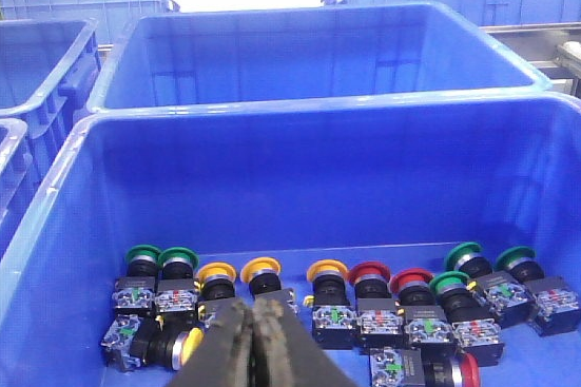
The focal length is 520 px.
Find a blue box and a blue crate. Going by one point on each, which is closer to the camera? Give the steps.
Blue box: pixel (408, 53), depth ≈ 73.2 cm
Blue crate: pixel (113, 8), depth ≈ 133.2 cm
Compare the depths: 73.2 < 133.2
Answer: blue box
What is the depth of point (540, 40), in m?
1.20
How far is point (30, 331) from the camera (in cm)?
28.9
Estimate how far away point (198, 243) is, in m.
0.52
